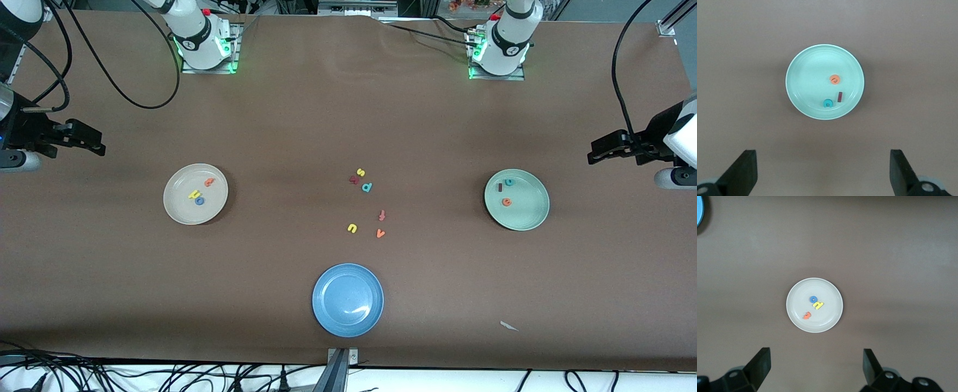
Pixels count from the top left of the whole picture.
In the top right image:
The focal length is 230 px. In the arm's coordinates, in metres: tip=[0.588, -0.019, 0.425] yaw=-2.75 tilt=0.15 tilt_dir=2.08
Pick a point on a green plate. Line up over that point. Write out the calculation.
Green plate: pixel (804, 87)
Where the gripper would land: (831, 54)
Error right in the image: about -0.071 m
Error up in the image: about -0.083 m
Image right, in the arm's axes = (cos(yaw), sin(yaw)) = (cos(-2.75), sin(-2.75)) = (-0.924, -0.382)
Image up, in the arm's axes = (-sin(yaw), cos(yaw)) = (0.382, -0.924)
Move = error right * image right + error up * image up = -0.071 * (-0.924, -0.382) + (-0.083) * (0.382, -0.924) = (0.034, 0.104) m
Target = tip + move = (0.588, -0.019) + (0.034, 0.104) = (0.622, 0.085) m
Distance to move = sqrt(0.034^2 + 0.104^2) = 0.109 m
Lined up already (within 0.02 m)? 0.109 >= 0.02, so no
